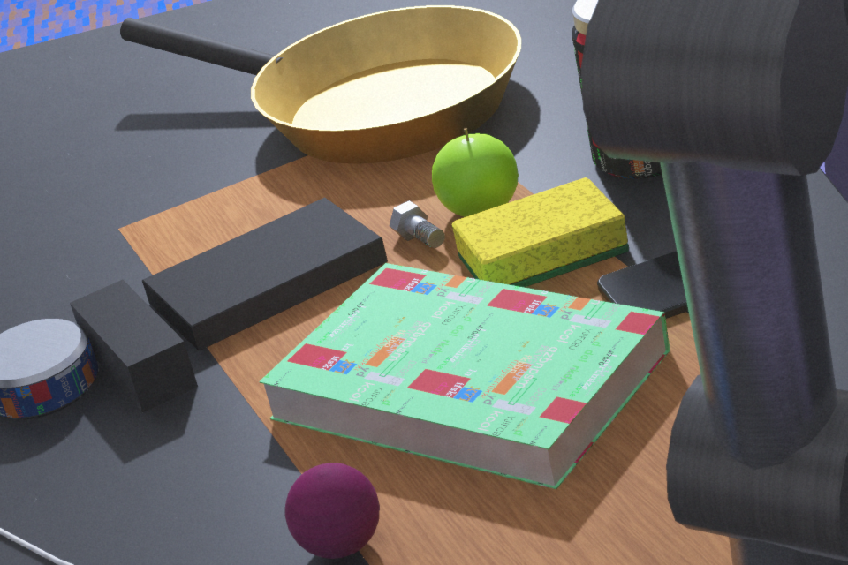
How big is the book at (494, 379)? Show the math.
True span ≈ 23.2 cm
Edge pixels: (297, 345), (626, 403)
Apparent span = √((626 - 297)² + (403 - 345)²) = 334 px
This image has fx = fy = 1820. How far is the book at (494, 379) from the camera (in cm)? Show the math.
Distance from the camera = focal length × true span / apparent span = 1820 × 23.2 / 334 = 126.4 cm
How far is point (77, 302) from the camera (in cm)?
134.7
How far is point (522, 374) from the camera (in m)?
1.168
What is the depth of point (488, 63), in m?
1.633
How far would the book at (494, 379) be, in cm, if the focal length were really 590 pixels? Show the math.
Distance from the camera = focal length × true span / apparent span = 590 × 23.2 / 334 = 41.0 cm
